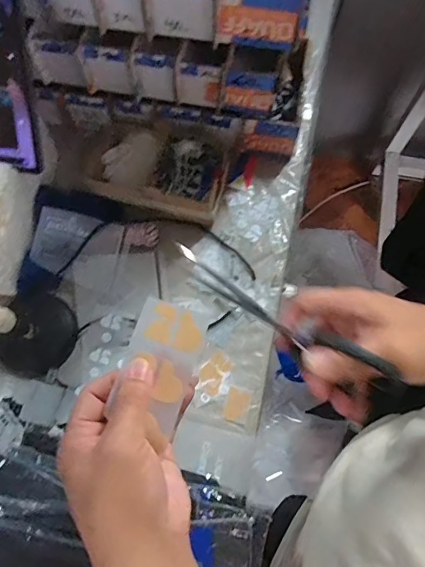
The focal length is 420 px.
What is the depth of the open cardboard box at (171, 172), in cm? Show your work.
Opposite edges: (90, 150), (226, 180)
True size ≈ 19.8 cm
Size in the image = √((226 − 90)² + (180 − 150)²) = 139 px
Depth = focal length × true size / size in the image = 420 × 19.8 / 139 = 59.8 cm
